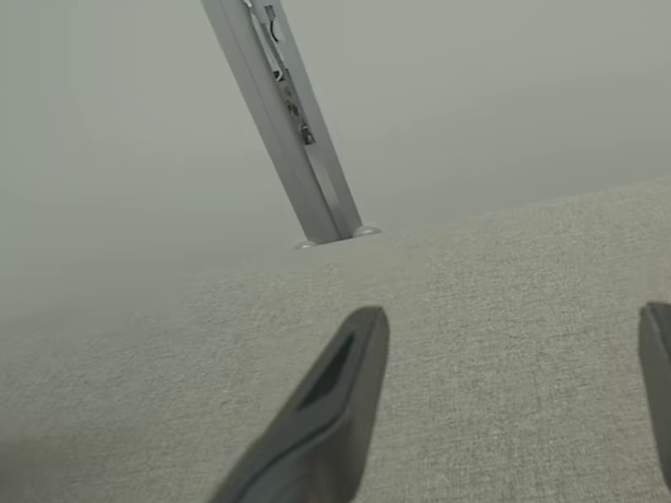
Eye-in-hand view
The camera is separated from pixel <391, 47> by 671 mm.
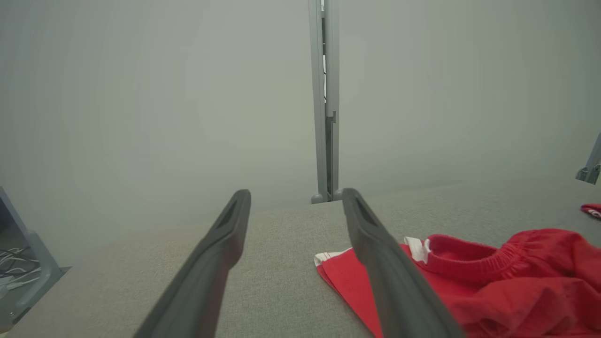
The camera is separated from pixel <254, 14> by 554 mm.
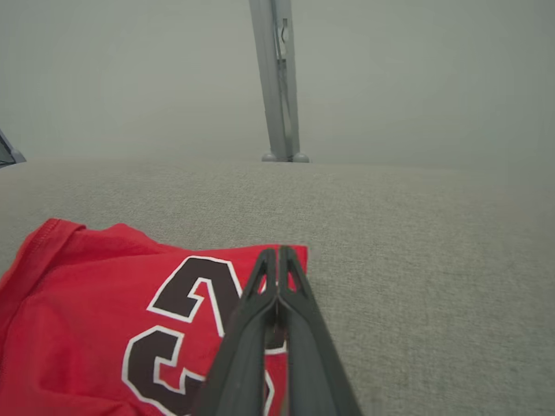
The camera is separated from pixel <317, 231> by 253 mm.
